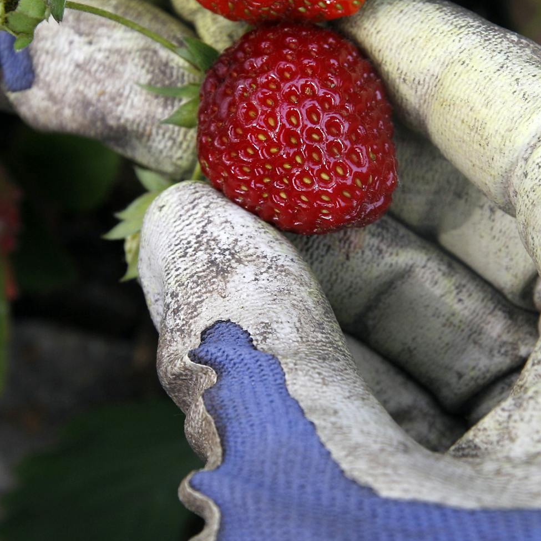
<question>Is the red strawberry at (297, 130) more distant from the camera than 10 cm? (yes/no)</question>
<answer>Yes</answer>
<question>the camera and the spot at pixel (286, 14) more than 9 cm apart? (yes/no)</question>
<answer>Yes</answer>
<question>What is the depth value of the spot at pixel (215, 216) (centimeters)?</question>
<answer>18.6 cm</answer>
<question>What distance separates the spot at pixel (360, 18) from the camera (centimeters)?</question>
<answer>19.8 cm</answer>
